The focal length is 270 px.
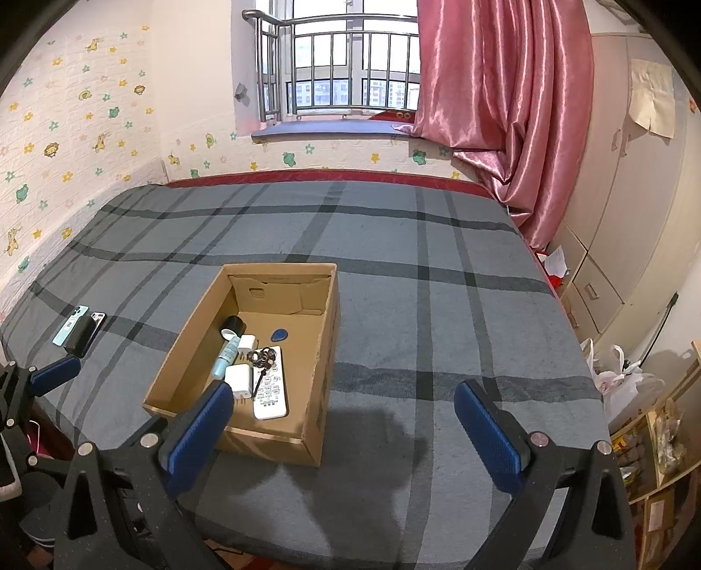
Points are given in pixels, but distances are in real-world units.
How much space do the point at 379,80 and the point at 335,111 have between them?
0.403 metres

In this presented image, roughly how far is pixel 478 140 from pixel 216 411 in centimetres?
140.6

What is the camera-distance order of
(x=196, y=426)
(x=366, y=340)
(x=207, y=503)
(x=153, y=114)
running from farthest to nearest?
1. (x=153, y=114)
2. (x=366, y=340)
3. (x=207, y=503)
4. (x=196, y=426)

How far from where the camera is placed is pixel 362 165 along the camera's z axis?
1.303 meters

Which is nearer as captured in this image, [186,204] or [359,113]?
[186,204]

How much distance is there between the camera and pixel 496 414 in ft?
0.275

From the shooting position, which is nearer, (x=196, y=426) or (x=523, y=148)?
(x=196, y=426)

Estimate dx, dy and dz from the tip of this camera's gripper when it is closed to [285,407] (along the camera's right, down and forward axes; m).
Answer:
(-0.085, 0.109, 0.223)

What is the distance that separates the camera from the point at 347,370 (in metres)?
0.425

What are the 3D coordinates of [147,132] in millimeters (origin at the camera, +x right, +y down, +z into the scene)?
(-1304, -1128, 1140)

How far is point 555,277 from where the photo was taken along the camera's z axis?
114.9 centimetres

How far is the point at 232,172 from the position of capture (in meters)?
1.421

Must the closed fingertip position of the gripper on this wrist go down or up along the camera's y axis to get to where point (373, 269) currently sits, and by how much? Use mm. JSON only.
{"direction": "up", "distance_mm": 115}

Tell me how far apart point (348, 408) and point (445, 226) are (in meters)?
0.643

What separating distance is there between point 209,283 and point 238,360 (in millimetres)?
269

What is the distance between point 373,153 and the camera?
1.247 meters

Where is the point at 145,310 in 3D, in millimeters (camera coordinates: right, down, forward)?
(-491, 17, 527)

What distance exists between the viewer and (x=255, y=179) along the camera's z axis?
1247mm

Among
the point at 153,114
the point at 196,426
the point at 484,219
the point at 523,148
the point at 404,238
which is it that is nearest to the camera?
the point at 196,426

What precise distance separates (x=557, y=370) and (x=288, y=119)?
2158 millimetres

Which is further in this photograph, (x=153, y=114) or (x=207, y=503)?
(x=153, y=114)

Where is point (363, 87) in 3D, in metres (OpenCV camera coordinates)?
(0.128, -1.524, 1.448)

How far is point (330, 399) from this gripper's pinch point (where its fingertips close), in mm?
279

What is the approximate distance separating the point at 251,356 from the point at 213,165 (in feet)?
4.995

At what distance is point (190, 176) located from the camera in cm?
145.7

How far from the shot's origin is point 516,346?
1.439ft

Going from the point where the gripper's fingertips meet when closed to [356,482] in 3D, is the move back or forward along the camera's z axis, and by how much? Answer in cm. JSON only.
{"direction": "forward", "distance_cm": 16.2}
